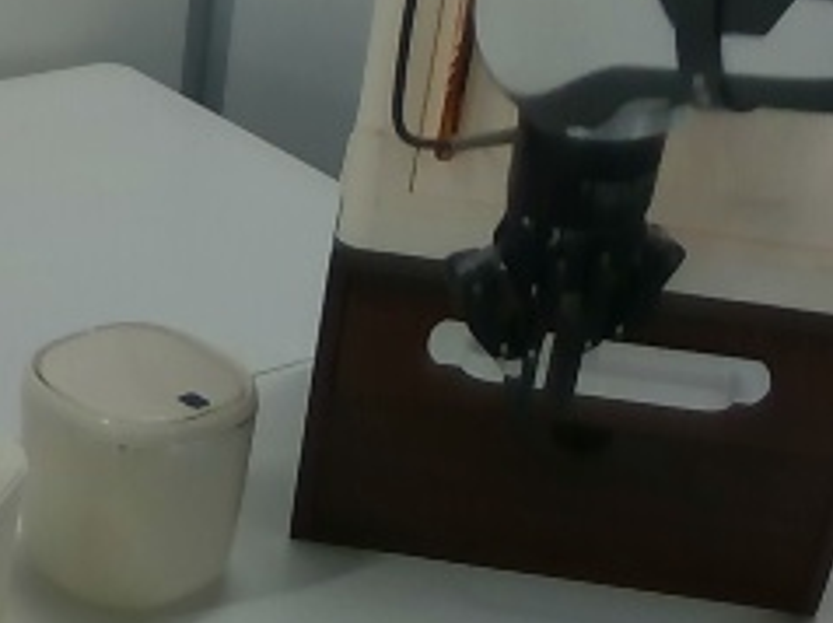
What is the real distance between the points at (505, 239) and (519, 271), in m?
0.02
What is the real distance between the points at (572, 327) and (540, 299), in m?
0.05
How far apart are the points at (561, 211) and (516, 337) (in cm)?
9.0
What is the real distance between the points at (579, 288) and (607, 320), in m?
0.04
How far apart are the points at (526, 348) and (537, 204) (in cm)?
9.1
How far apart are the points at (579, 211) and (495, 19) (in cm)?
18.6
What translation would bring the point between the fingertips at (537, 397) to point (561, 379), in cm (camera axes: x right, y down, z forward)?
1.3, -0.9, -0.3
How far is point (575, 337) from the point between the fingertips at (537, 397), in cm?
4.2
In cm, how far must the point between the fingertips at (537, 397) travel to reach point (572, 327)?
4.5
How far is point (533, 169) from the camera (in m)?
1.07
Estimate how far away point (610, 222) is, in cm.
107.2
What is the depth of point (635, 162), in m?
1.05
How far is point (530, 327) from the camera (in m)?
1.13
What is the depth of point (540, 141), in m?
1.06
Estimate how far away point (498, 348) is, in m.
1.13
